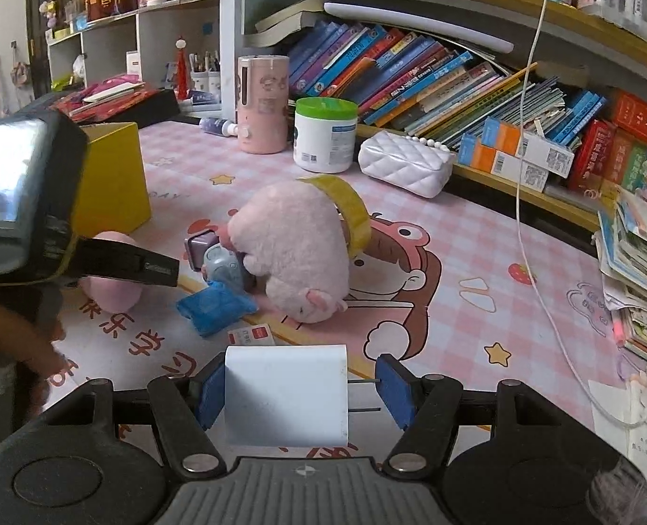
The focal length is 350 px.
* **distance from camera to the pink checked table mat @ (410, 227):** 0.411m
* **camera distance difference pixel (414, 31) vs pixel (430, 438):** 0.421m
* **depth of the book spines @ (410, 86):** 0.533m
